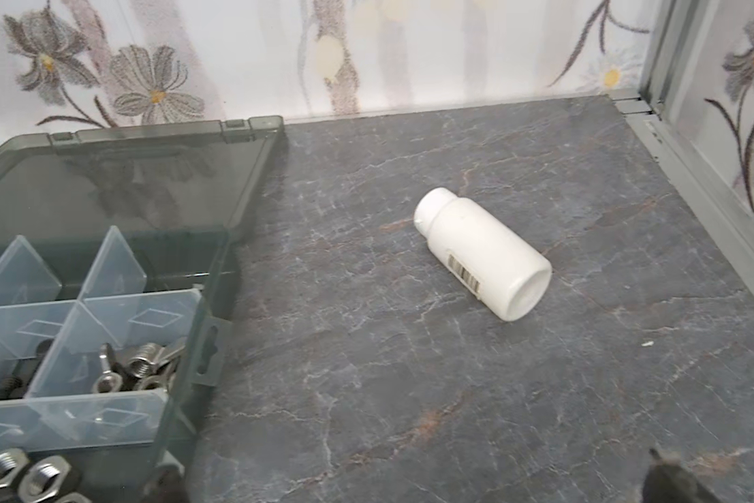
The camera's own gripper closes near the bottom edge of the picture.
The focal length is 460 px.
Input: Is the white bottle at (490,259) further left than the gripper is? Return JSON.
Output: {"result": false}
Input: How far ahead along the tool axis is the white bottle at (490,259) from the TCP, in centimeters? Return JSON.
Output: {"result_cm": 21.7}
